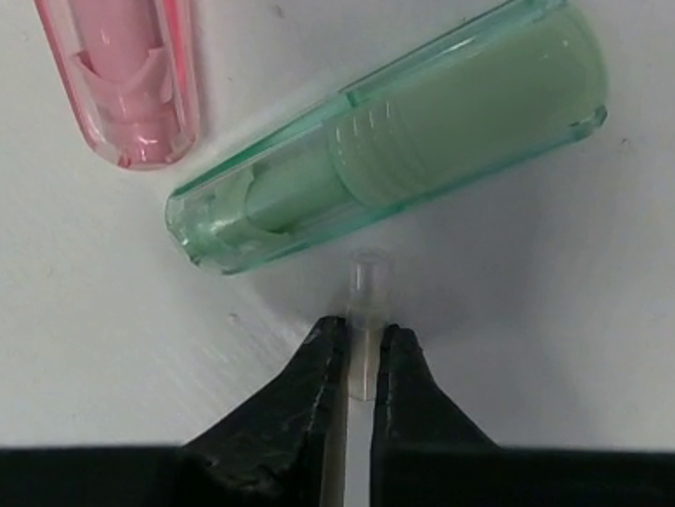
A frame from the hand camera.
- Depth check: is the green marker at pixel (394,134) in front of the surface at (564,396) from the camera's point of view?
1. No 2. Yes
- 2.
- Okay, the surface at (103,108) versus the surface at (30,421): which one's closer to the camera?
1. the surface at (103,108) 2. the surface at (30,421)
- 1.
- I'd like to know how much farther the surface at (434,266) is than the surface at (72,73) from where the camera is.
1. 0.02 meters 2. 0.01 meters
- 1.
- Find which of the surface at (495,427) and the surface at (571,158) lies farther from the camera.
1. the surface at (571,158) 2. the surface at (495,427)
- 2.
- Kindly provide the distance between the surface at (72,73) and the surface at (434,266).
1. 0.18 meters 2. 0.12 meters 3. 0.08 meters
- 3.
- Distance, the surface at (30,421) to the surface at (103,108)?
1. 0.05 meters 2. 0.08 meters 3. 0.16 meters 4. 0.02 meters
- 2.
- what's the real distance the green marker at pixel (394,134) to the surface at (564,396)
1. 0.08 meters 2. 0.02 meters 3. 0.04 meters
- 1.
